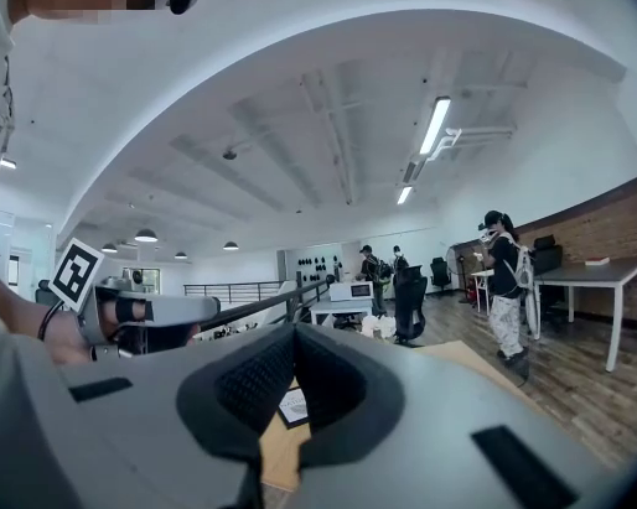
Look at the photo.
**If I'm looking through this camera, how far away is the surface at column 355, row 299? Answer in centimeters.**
Approximately 263.2 cm

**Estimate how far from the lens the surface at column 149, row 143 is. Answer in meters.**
Approximately 0.826 m

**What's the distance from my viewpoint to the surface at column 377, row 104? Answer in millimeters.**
Approximately 2192 mm

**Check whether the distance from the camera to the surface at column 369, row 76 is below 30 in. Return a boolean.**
False

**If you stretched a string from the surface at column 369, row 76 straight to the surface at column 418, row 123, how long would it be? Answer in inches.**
Approximately 53.6 in

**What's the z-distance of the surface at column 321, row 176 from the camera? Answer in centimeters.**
Approximately 433.0 cm

